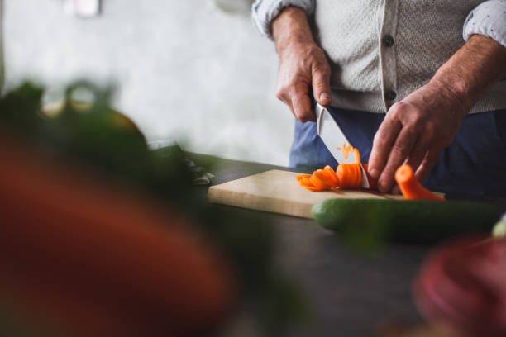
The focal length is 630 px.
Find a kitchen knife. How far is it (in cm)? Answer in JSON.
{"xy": [335, 139], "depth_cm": 99.8}
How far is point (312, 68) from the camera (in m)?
1.061
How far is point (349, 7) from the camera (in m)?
1.059
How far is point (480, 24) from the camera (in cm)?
93.6
